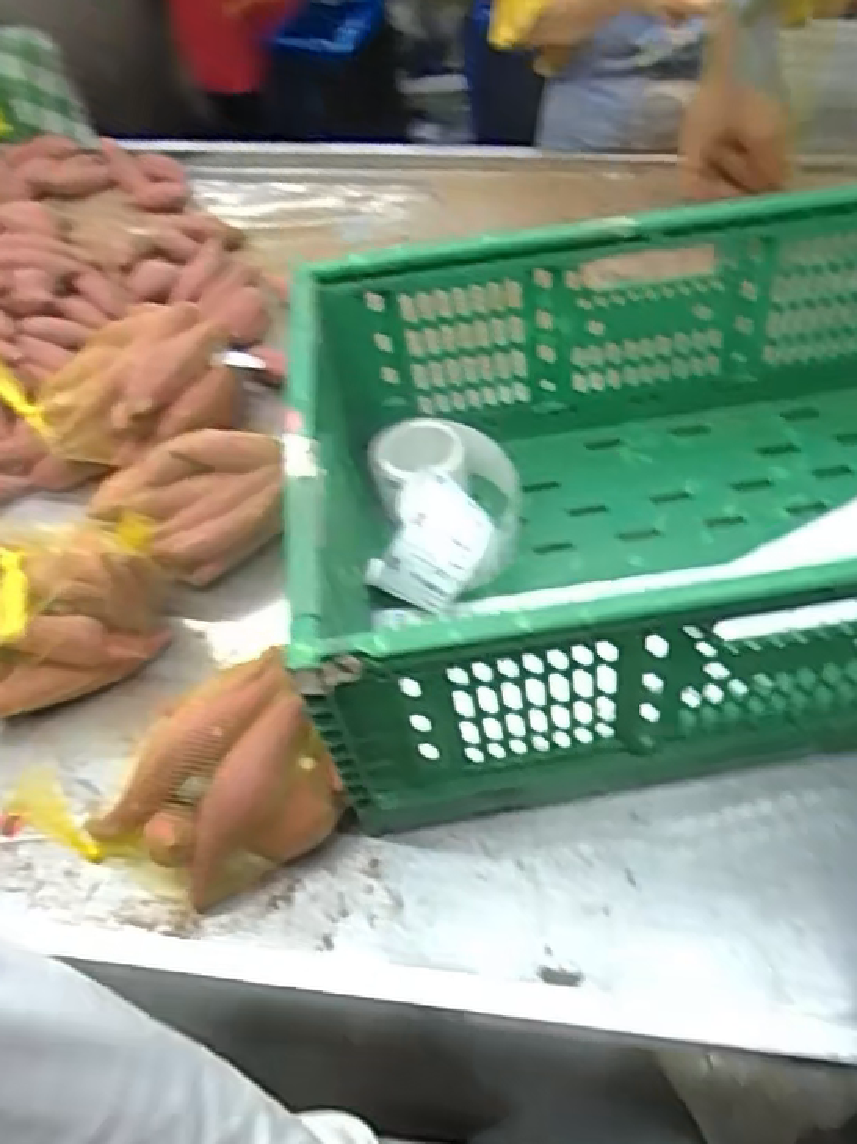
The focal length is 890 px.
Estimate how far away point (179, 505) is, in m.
0.734
